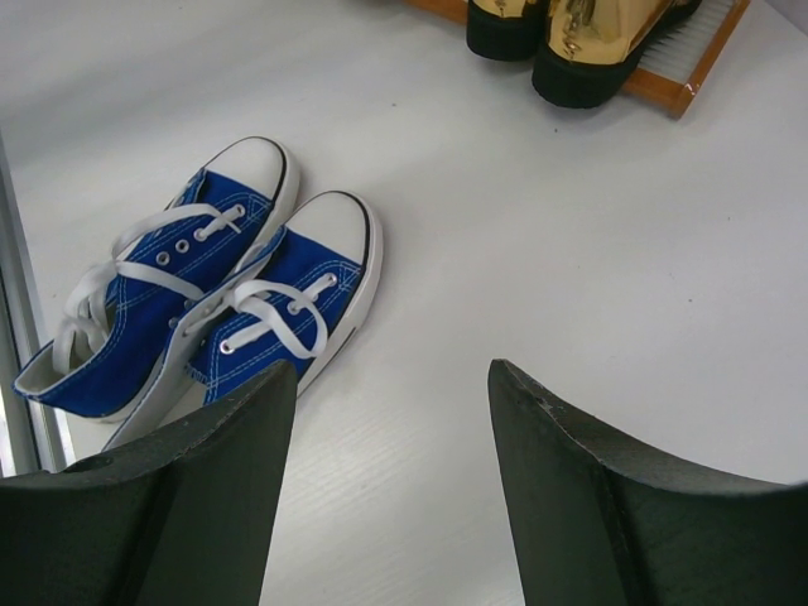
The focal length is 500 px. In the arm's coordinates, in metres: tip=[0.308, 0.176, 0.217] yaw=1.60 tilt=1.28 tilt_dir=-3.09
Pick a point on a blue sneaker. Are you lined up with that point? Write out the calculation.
Blue sneaker: pixel (105, 365)
Where the gripper would land if lowered vertically: (409, 454)
Offset right in the image ~ -0.192 m
Offset up in the image ~ 0.048 m
Image right, in the arm's axes = (cos(yaw), sin(yaw)) = (cos(1.60), sin(1.60)) = (-0.029, 1.000)
Image up, in the arm's axes = (-sin(yaw), cos(yaw)) = (-1.000, -0.029)
Move = offset right * image right + offset up * image up = -0.192 * (-0.029, 1.000) + 0.048 * (-1.000, -0.029) = (-0.042, -0.193) m
Target = tip + move = (0.308, 0.176) + (-0.042, -0.193) = (0.266, -0.017) m
Length of the move = sqrt((-0.042)**2 + (-0.193)**2) = 0.198 m
Lined up (within 0.02 m)? 0.198 >= 0.02, so no
